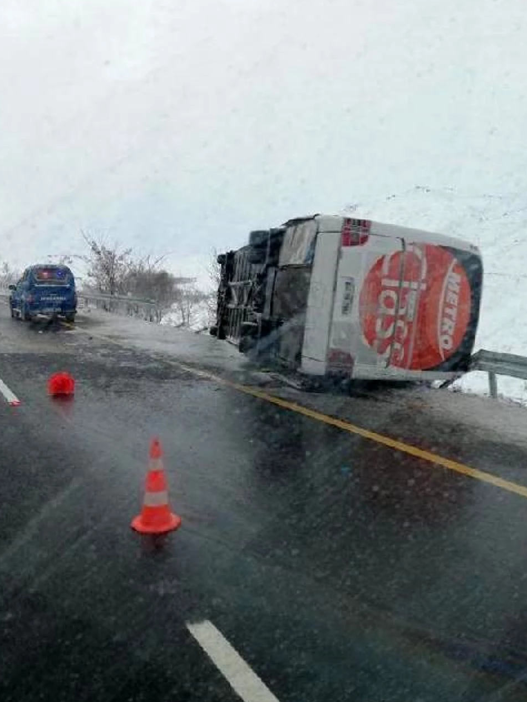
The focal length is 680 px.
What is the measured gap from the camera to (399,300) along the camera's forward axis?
9.71 meters

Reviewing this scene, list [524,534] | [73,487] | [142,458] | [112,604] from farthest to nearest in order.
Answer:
[142,458] → [73,487] → [524,534] → [112,604]

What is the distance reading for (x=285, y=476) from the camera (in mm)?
6000

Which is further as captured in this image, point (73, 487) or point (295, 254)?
point (295, 254)

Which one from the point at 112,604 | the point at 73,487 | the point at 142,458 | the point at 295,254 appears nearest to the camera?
the point at 112,604

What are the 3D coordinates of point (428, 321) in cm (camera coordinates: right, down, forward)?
(242, -44, 1003)

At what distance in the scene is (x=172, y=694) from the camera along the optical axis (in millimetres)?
2832

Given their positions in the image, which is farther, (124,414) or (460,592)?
(124,414)

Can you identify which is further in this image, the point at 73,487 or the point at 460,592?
the point at 73,487

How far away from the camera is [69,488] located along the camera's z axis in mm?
5541

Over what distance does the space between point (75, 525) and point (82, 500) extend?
0.54 m

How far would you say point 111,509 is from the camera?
5.04 meters

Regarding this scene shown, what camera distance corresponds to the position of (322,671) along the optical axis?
3016mm

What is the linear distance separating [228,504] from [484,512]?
1.95 m

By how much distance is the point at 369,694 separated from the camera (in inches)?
113

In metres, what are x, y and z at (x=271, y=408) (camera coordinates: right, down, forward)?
(0.11, 0.78, 9.21)

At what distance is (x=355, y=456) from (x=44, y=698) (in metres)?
4.29

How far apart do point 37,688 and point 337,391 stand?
317 inches

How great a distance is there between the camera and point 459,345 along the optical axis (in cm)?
1055

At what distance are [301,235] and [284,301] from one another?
55.4 inches

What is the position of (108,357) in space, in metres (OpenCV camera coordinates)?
(-3.25, 0.14, 14.33)

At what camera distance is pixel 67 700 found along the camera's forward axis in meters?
2.81

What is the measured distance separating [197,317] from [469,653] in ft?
101
